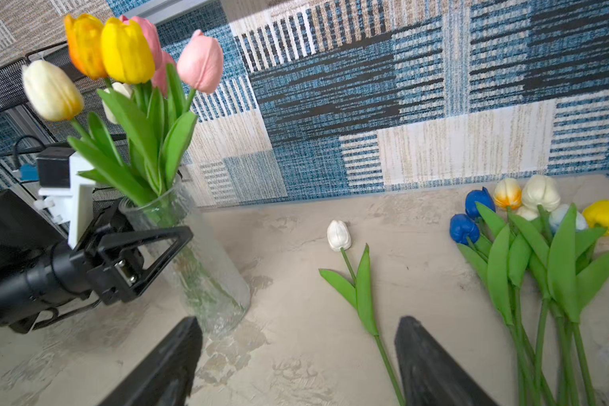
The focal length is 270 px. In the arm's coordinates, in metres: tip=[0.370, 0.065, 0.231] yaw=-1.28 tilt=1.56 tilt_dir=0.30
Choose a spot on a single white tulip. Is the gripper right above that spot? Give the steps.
Single white tulip: at (362, 289)
Where the gripper would land: below the image
Offset right in the image ≈ 0.029 m
Offset up in the image ≈ 0.173 m
Image right, in the arm's axes = (cos(yaw), sin(yaw)) = (cos(-1.28), sin(-1.28)) = (0.287, -0.958)
Image up, in the arm's axes = (-sin(yaw), cos(yaw)) = (0.958, 0.287)
Move = offset right * image right + offset up * image up = 0.029 * (0.287, -0.958) + 0.173 * (0.958, 0.287) = (0.174, 0.022) m
New position = tip + move = (0.370, 0.065) + (0.174, 0.022) = (0.544, 0.087) m
Distance to move = sqrt(0.174^2 + 0.022^2) = 0.175 m
Lined up (within 0.02 m)? 0.175 >= 0.02, so no
